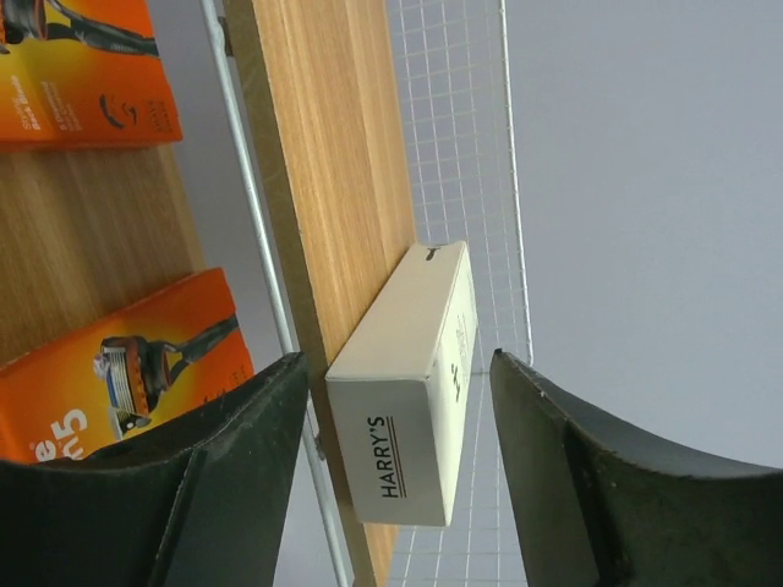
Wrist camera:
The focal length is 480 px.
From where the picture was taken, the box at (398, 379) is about 149 millimeters away.
